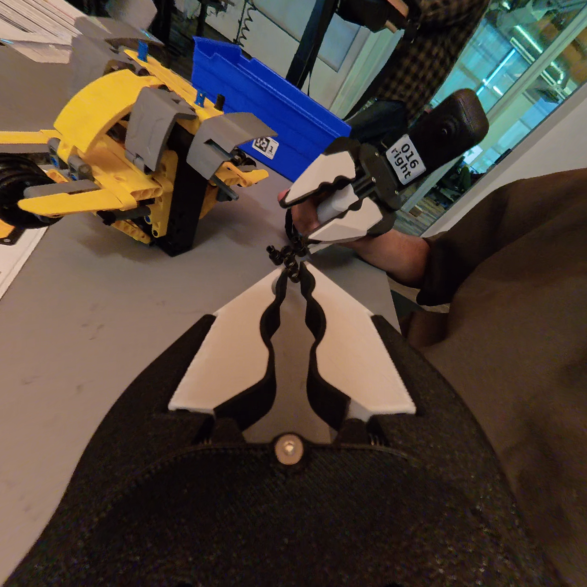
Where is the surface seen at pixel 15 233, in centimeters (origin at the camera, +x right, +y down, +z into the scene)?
(-19.2, -4.2, 17.0)

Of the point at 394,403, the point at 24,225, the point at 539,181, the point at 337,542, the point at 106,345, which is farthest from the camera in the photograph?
the point at 539,181

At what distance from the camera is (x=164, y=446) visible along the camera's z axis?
0.184 feet

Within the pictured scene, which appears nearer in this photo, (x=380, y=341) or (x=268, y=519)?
(x=268, y=519)

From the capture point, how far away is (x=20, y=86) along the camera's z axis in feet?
0.864

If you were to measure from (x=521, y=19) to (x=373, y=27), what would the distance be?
3.650 meters

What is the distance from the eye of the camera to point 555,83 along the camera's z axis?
3128 mm

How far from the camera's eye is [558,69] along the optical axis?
3.046 meters

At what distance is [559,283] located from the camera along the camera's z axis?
0.776 ft

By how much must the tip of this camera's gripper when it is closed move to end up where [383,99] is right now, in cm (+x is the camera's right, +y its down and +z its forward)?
(57.8, -122.5, 142.4)

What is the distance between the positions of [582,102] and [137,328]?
3.463 metres

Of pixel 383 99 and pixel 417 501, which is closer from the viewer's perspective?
pixel 417 501

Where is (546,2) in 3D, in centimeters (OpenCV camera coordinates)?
(310.6, -357.9, 302.7)

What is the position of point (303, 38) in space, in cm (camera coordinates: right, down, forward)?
(5.3, -132.5, 128.1)

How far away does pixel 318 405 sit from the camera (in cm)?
7.6

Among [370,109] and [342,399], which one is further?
[370,109]

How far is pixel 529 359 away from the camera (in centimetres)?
22.0

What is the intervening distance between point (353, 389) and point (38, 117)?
38.7cm

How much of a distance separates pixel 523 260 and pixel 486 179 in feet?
10.052

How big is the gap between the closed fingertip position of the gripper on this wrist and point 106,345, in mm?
127

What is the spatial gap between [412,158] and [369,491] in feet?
0.905

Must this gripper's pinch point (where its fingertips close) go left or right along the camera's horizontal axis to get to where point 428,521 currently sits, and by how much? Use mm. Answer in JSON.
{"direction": "right", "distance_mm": 23}

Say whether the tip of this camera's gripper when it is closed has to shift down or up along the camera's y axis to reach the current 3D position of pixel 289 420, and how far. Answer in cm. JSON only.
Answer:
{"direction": "down", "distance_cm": 10.9}

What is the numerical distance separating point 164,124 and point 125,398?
0.133 meters

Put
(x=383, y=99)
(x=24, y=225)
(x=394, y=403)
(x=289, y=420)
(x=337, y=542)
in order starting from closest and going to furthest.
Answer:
(x=337, y=542)
(x=394, y=403)
(x=24, y=225)
(x=289, y=420)
(x=383, y=99)

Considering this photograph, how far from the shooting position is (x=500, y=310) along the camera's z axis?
0.262 metres

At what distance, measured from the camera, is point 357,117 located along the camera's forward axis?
161.5 centimetres
